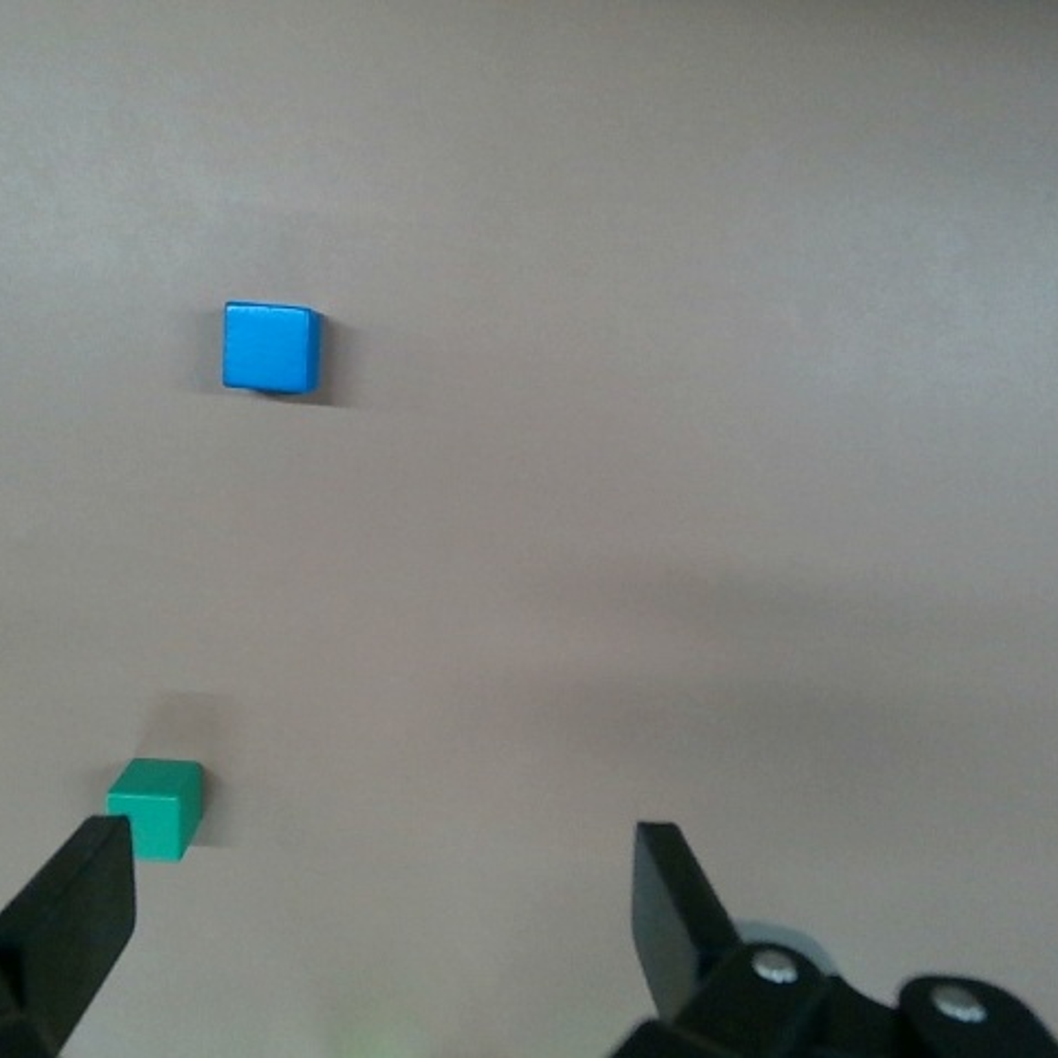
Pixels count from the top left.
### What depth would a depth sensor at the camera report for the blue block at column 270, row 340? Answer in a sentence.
The camera is separated from the blue block at column 270, row 340 by 498 mm.

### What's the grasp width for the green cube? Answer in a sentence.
Edge to edge, the green cube spans 63 mm.

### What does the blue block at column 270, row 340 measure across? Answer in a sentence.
A grasp on the blue block at column 270, row 340 requires a jaw opening of about 55 mm.

